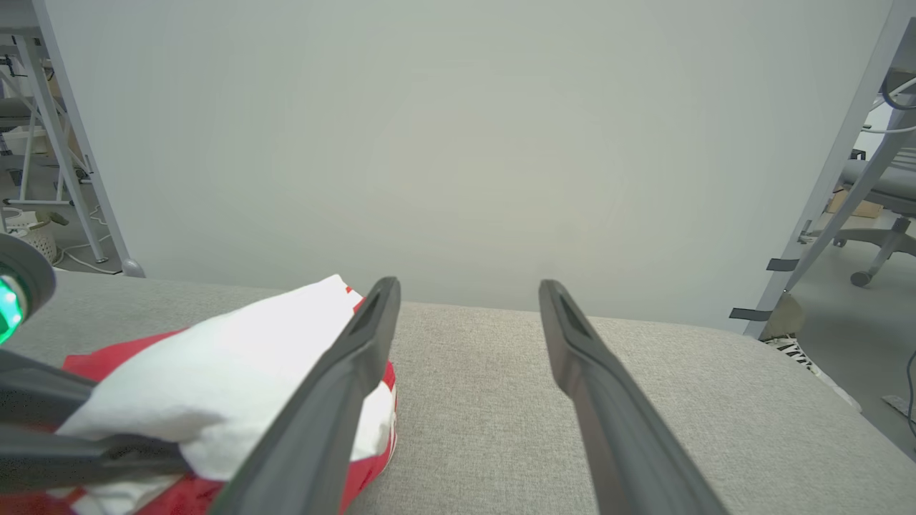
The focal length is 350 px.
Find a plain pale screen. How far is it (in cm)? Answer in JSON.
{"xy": [458, 142], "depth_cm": 51.1}
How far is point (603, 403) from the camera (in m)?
0.068
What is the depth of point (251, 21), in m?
0.479
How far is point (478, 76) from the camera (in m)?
0.469
